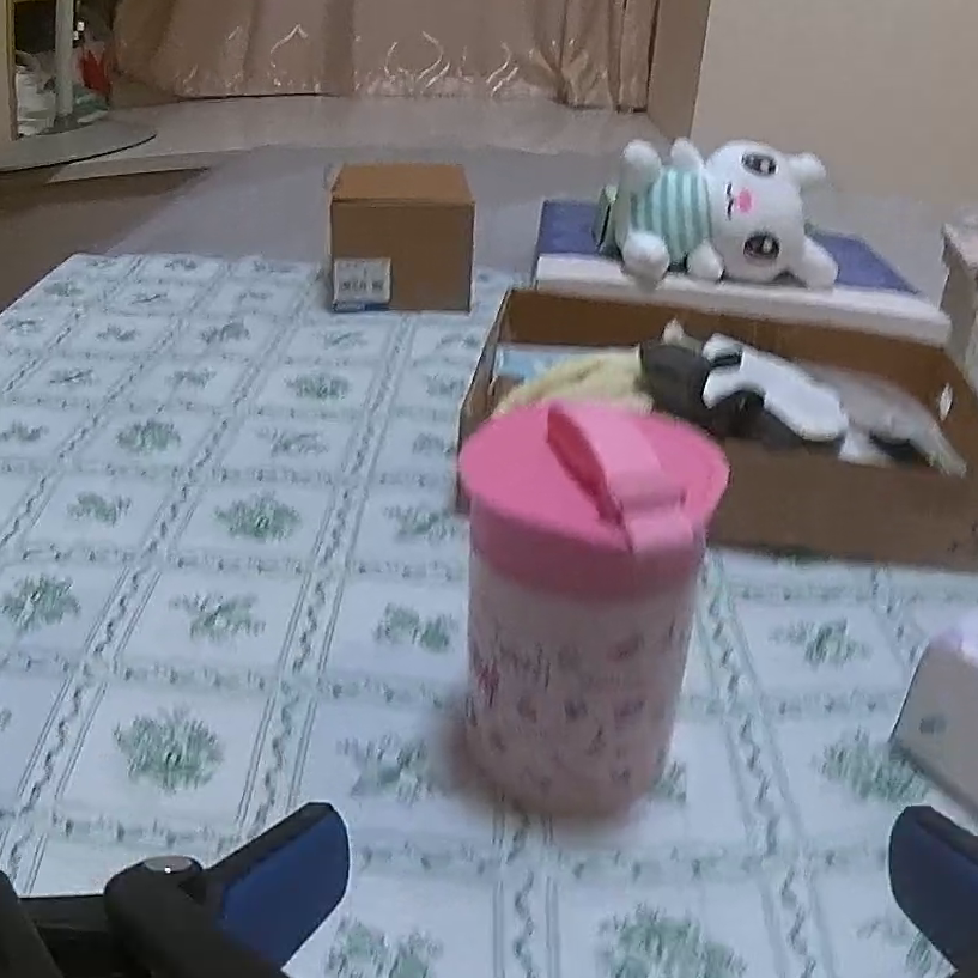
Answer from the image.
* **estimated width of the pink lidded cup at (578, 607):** 8 centimeters
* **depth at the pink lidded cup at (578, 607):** 29 centimeters
